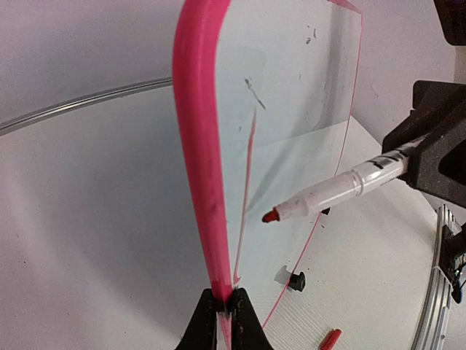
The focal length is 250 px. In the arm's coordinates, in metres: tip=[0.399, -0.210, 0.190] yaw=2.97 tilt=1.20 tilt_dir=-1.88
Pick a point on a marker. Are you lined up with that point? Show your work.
Marker: pixel (384, 168)
Going straight down, the gripper lands at: (168, 328)
Offset right in the image ≈ 0.032 m
Offset up in the image ≈ 0.024 m
Image right, in the arm's axes = (cos(yaw), sin(yaw)) = (cos(2.97), sin(2.97)) = (-0.985, 0.171)
Image up, in the arm's axes = (-sin(yaw), cos(yaw)) = (-0.171, -0.985)
Move = offset right × image right + offset up × image up = 0.032 × (-0.985, 0.171) + 0.024 × (-0.171, -0.985) = (-0.036, -0.018) m
Target = tip + move = (0.399, -0.210) + (-0.036, -0.018) = (0.363, -0.228) m
Distance to move = √((-0.036)² + (-0.018)²) = 0.040 m
Lined up (within 0.02 m)? 0.040 ≥ 0.02, so no
